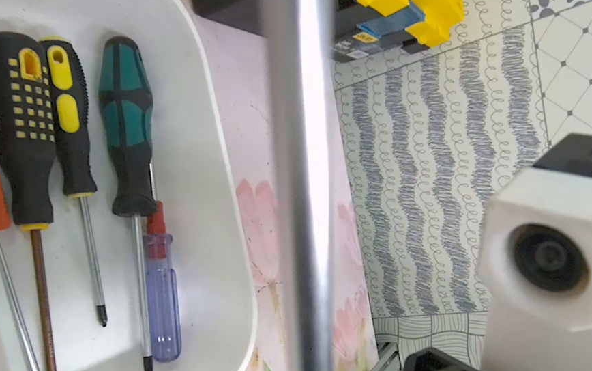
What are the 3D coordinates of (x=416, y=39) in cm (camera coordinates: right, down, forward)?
(15.3, -16.7, 60.3)

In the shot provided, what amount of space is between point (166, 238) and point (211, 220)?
3.4 cm

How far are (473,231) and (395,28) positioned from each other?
298 millimetres

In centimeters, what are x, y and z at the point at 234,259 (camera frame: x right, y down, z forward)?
(-4.4, 5.1, 32.9)

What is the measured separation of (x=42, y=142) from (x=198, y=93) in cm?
10.6

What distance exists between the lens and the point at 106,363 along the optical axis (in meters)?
0.282

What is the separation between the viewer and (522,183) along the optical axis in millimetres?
122

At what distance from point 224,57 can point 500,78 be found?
0.389 meters

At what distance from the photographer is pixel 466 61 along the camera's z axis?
0.661 m

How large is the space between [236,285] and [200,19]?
9.23 inches

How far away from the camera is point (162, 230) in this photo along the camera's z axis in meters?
0.325

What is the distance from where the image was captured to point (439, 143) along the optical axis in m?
0.682

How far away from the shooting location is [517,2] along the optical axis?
627mm

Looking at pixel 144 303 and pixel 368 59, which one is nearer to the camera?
pixel 144 303

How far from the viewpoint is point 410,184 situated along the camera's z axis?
70.6cm

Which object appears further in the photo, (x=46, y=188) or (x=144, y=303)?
(x=144, y=303)

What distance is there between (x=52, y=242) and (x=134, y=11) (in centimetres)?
14.4

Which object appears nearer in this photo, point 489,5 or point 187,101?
point 187,101

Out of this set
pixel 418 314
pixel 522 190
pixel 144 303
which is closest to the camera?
pixel 522 190

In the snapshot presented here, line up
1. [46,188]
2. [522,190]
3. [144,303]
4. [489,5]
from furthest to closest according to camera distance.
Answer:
1. [489,5]
2. [144,303]
3. [46,188]
4. [522,190]

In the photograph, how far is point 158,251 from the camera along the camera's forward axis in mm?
318

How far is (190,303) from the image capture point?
13.31 inches

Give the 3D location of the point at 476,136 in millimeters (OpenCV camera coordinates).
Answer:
(257, -62, 656)
